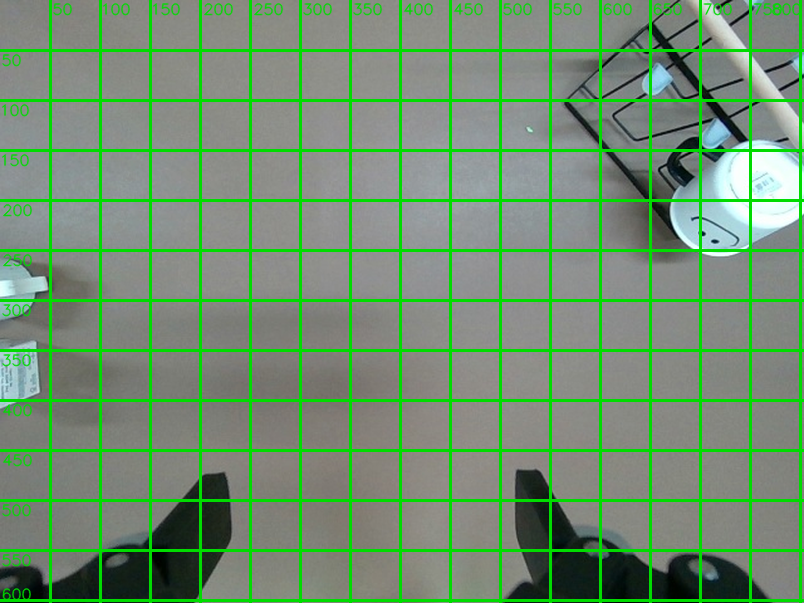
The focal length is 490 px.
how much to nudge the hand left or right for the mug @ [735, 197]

31.2 cm right

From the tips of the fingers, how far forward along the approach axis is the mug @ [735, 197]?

28.5 cm

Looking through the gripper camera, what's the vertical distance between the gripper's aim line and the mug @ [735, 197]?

12.3 cm up

